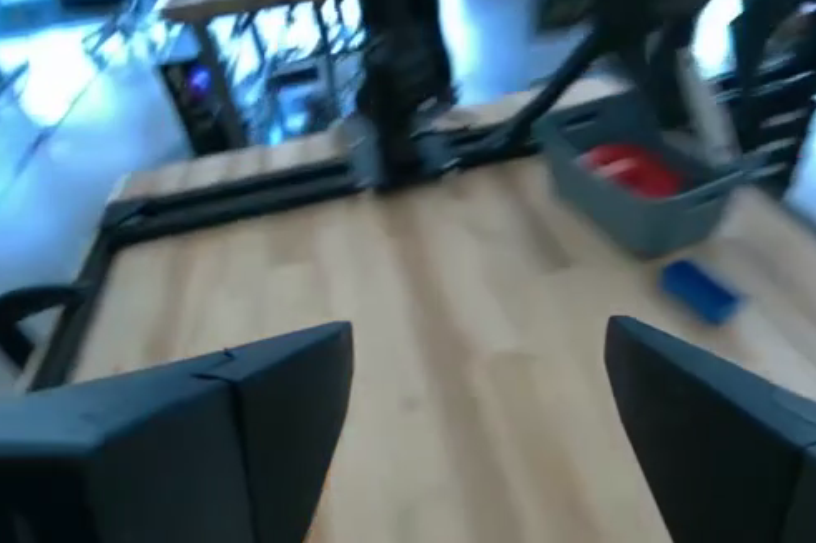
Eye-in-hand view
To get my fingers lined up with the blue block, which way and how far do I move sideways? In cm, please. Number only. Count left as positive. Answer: -23.2
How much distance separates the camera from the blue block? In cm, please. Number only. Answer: 46.3
